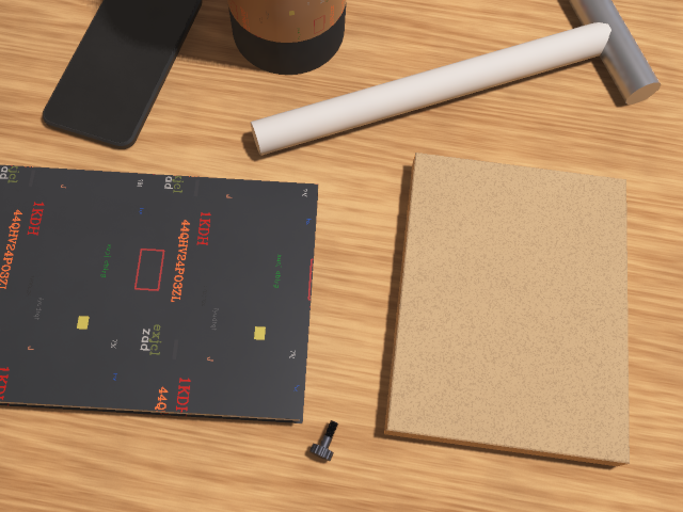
- Euclidean distance the book at <128, 294> to the box at <513, 312>: 9.9 inches.
- the bolt at <324, 443> z-depth: 18.1 inches.
- the book at <128, 294> camera distance: 18.9 inches.
- viewer distance to the surface at <75, 161>: 21.0 inches.
- the box at <513, 312> depth (from camera): 19.0 inches.
- foreground pick, the hammer at <473, 78> vs the surface at <673, 473>: The surface at <673, 473>.
